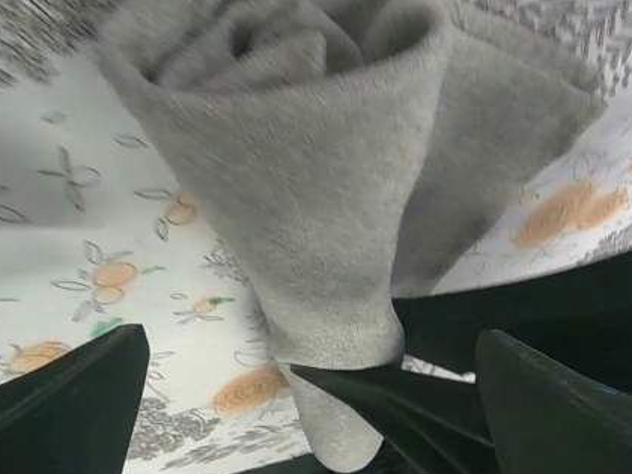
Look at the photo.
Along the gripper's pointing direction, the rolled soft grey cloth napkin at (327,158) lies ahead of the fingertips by 1.6 cm.
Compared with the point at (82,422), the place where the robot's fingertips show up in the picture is higher.
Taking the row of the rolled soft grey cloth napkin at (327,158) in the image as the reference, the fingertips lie below it.
